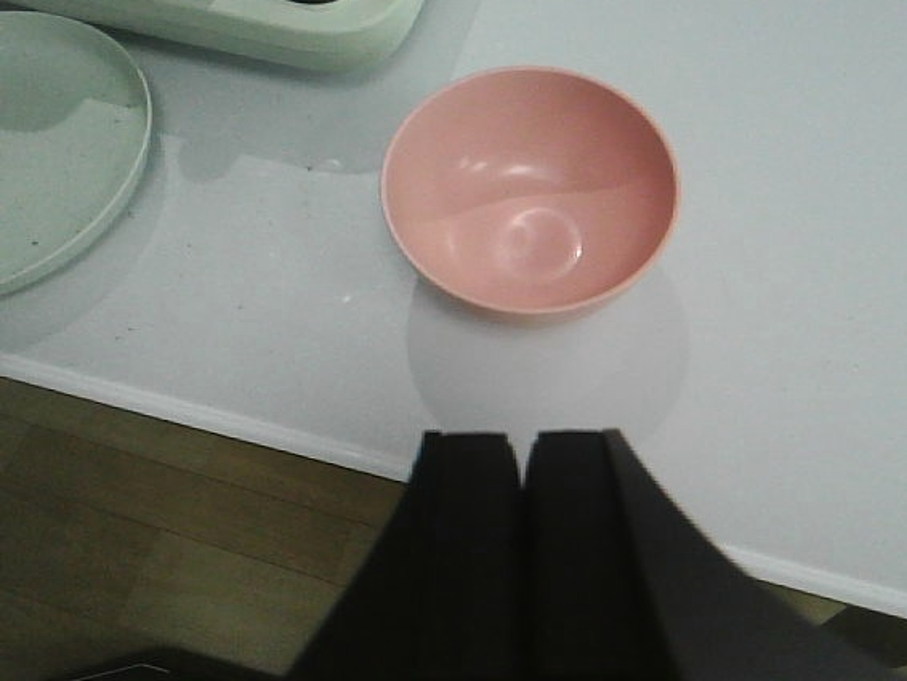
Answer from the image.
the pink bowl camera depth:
41.2 cm
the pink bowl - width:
13.4 cm
